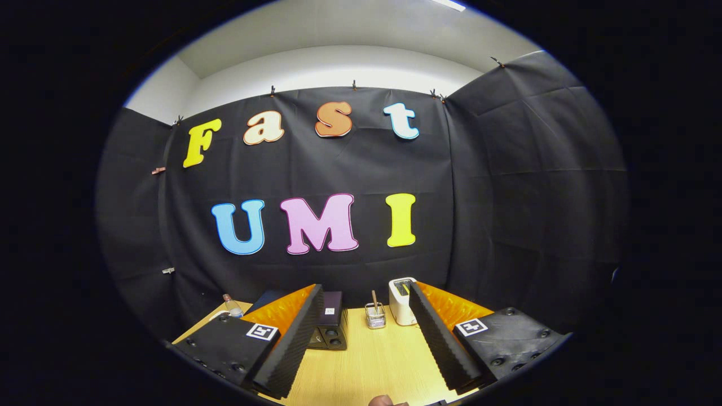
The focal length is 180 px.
Is pixel <463, 180> in front of pixel <233, 220>, as seen from the camera? (Y/N)
=> N
So how far away from us is pixel <356, 94> in this picture in cm?
=> 83.3 cm.
Find the real distance, not the image one, between pixel <225, 268> and pixel <463, 180>. Give it in cm.
=> approx 145.4 cm
Please tell me the depth of pixel <351, 252> as seen from the camera. Give it in cm.
=> Roughly 84.6 cm from the viewpoint.
Work out how far pixel <276, 240> is from the camera's viewpoint. Give it in cm.
=> Maybe 79.4 cm.
Need depth of pixel <350, 220> from the camera. Give it in cm.
=> Pixel <350, 220> sits about 84.1 cm away.
